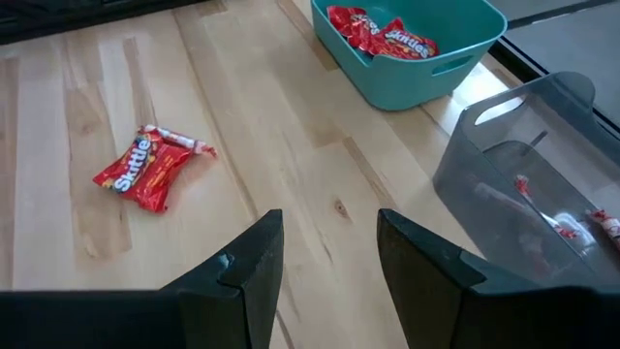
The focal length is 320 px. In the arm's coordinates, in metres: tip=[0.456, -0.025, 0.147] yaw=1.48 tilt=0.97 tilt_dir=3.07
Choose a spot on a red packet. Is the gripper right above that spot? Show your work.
Red packet: at (140, 174)
Where the gripper would land: (326, 314)
Gap right in the picture: about -0.158 m
Gap up in the picture: about 0.107 m
Picture right, in the arm's axes = (cos(yaw), sin(yaw)) = (cos(1.48), sin(1.48)) = (0.091, 0.996)
Picture up, in the arm's axes = (-sin(yaw), cos(yaw)) = (-0.996, 0.091)
Move = gap right * picture right + gap up * picture up = -0.158 * (0.091, 0.996) + 0.107 * (-0.996, 0.091) = (-0.121, -0.148) m
Goal = tip + move = (0.456, -0.025) + (-0.121, -0.148) = (0.335, -0.173) m
Length of the move = sqrt((-0.121)^2 + (-0.148)^2) = 0.191 m
Lined up (within 0.02 m)? 0.191 >= 0.02, so no
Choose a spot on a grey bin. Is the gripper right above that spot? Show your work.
Grey bin: at (530, 134)
Where the gripper would land: (326, 314)
Gap right in the picture: about 0.207 m
Gap up in the picture: about 0.164 m
Picture right, in the arm's axes = (cos(yaw), sin(yaw)) = (cos(1.48), sin(1.48)) = (0.091, 0.996)
Picture up, in the arm's axes = (-sin(yaw), cos(yaw)) = (-0.996, 0.091)
Move = gap right * picture right + gap up * picture up = 0.207 * (0.091, 0.996) + 0.164 * (-0.996, 0.091) = (-0.145, 0.221) m
Goal = tip + move = (0.456, -0.025) + (-0.145, 0.221) = (0.311, 0.196) m
Length of the move = sqrt((-0.145)^2 + 0.221^2) = 0.264 m
Lined up (within 0.02 m)? 0.264 >= 0.02, so no
